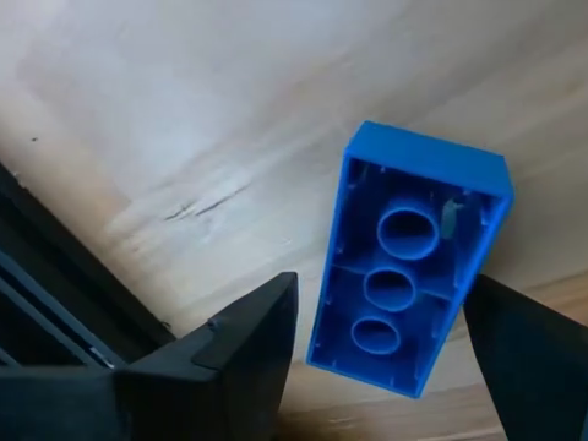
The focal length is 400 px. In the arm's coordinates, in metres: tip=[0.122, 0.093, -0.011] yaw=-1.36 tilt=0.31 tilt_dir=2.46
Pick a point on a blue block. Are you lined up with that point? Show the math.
Blue block: pixel (409, 276)
Spot straight below the gripper: (388, 293)
Gap right in the picture ≈ 0.007 m
Gap up in the picture ≈ 0.017 m
Picture right, in the arm's axes = (cos(yaw), sin(yaw)) = (cos(-1.36), sin(-1.36)) = (0.209, -0.978)
Picture up, in the arm's axes = (-sin(yaw), cos(yaw)) = (0.978, 0.209)
Move = gap right × picture right + gap up × picture up = 0.007 × (0.209, -0.978) + 0.017 × (0.978, 0.209) = (0.018, -0.003) m
Target = tip + move = (0.122, 0.093) + (0.018, -0.003) = (0.140, 0.090) m
Length of the move = √(0.018² + (-0.003)²) = 0.018 m
Lined up (within 0.02 m)? 0.018 < 0.02, so yes
